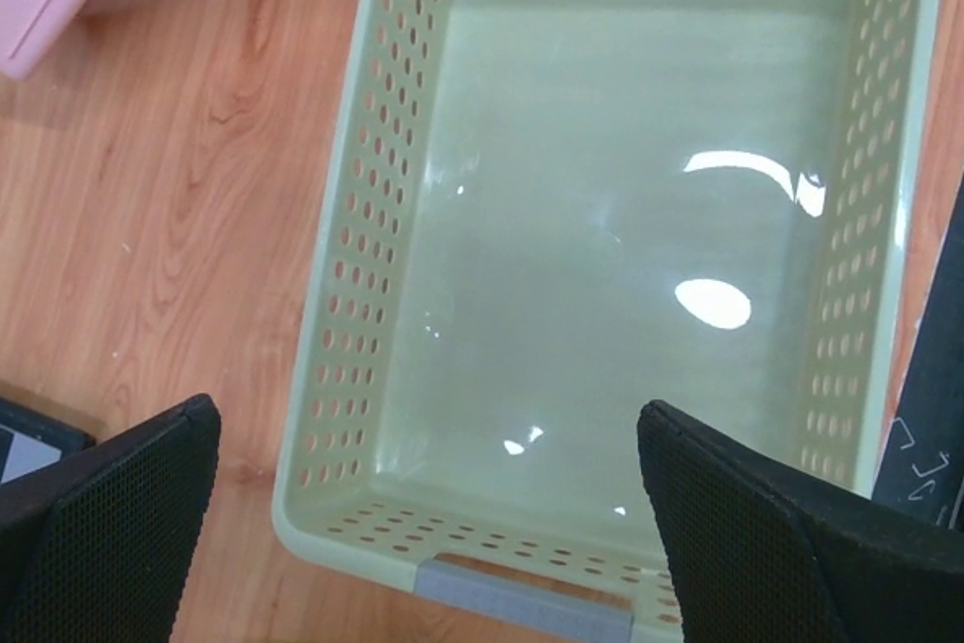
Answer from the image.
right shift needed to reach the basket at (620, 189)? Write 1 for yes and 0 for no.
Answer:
1
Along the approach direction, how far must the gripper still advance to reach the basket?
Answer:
7.2in
